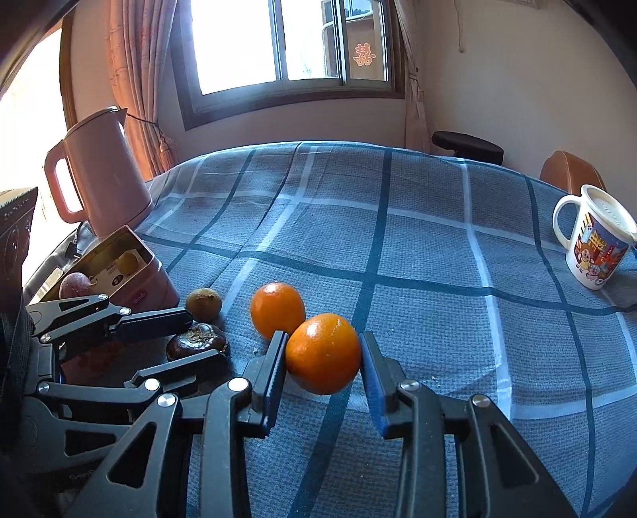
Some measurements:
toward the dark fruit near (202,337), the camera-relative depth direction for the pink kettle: closer
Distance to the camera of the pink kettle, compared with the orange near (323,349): farther.
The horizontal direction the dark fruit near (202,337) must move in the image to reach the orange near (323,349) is right.
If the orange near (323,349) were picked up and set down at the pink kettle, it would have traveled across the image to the left.
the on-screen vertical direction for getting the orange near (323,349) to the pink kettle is up
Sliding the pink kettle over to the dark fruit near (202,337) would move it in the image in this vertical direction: down.
